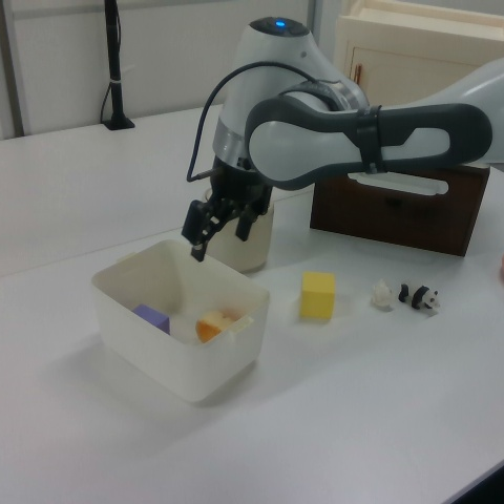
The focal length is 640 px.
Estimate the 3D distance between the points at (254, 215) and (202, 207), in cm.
12.1
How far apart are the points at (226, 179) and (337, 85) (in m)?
0.199
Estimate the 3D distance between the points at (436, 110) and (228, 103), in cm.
28.4
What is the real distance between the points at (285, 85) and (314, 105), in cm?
8.7
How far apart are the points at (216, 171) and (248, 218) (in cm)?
13.2
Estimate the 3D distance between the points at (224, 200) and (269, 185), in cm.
8.9
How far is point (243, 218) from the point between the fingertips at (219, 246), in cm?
5.4
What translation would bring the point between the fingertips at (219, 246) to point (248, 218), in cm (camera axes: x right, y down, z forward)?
4.2, -4.1, 0.4
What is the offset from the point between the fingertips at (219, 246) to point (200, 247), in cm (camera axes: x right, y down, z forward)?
-2.1, 0.2, -5.6
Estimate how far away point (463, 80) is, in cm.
62.6
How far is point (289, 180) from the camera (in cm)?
68.1
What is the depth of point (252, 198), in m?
0.860
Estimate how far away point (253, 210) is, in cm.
92.5
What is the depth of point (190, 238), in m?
0.869
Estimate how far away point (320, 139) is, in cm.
64.7
